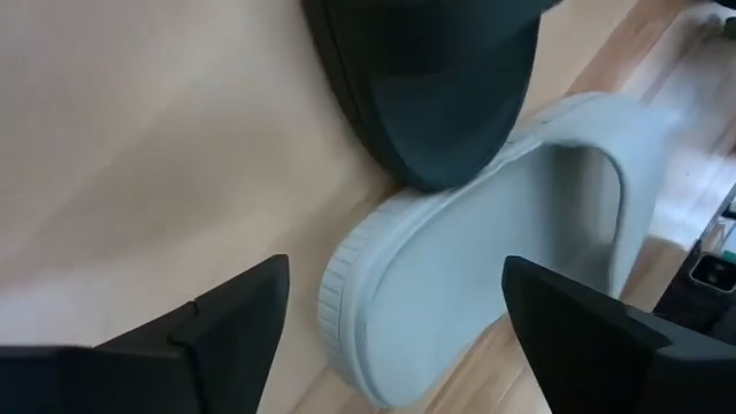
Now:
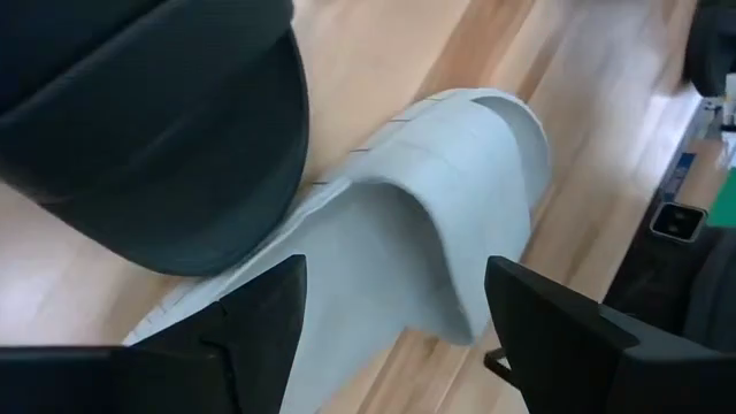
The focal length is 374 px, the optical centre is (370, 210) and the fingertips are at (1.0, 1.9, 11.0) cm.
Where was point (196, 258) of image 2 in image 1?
[429, 171]
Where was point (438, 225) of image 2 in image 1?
[628, 188]
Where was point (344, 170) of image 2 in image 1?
[529, 133]
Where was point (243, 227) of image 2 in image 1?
[465, 157]
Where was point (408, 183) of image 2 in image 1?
[608, 147]
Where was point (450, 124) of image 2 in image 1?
[617, 113]
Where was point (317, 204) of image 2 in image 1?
[515, 154]
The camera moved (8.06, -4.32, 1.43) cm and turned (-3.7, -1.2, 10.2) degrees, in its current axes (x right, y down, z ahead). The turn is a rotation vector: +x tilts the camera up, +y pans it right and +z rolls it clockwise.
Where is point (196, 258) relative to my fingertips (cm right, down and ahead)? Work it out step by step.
In image 1: (429, 171)
Lens distortion: small
With the camera's turn undone = (429, 171) rotated by (3.7, 1.2, -10.2) degrees = (428, 136)
Shift in x = 428 - 196 = 232 px
Pixels from centre = 428 - 370 = 58 px
Depth = (focal length * move right - pixels from centre * move ahead) / shift = (374 * 8.06 - 58 * 1.43) / 232 = (3014.44 - 82.94) / 232 = 2931.5 / 232 = 12.6 cm
Right of the camera = (x - centre x) * depth / focal length = (196 - 370) * 12.6 / 374 = -5.9 cm
Down from the camera = (y - centre y) * depth / focal length = (258 - 210) * 12.6 / 374 = 1.6 cm
From the fingertips = (right, down, depth) - fingertips = (-5.9, 1.6, 12.6) - (1.0, 1.9, 11.0) = (-6.9, -0.3, 1.6) cm
Is that point where the fingertips would close? no
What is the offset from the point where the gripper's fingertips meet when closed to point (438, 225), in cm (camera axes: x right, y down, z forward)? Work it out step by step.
In image 1: (628, 188)
Lens distortion: small
With the camera's turn undone = (628, 188) rotated by (3.7, 1.2, -10.2) degrees = (632, 116)
Shift in x = 632 - 438 = 194 px
Pixels from centre = 632 - 370 = 262 px
Depth = (focal length * move right - pixels from centre * move ahead) / shift = (374 * 8.06 - 262 * 1.43) / 194 = (3014.44 - 374.66) / 194 = 2639.78 / 194 = 13.6 cm
Right of the camera = (x - centre x) * depth / focal length = (438 - 370) * 13.6 / 374 = 2.5 cm
Down from the camera = (y - centre y) * depth / focal length = (225 - 210) * 13.6 / 374 = 0.5 cm
From the fingertips = (right, down, depth) - fingertips = (2.5, 0.5, 13.6) - (1.0, 1.9, 11.0) = (1.5, -1.4, 2.6) cm
Is that point where the fingertips would close? no
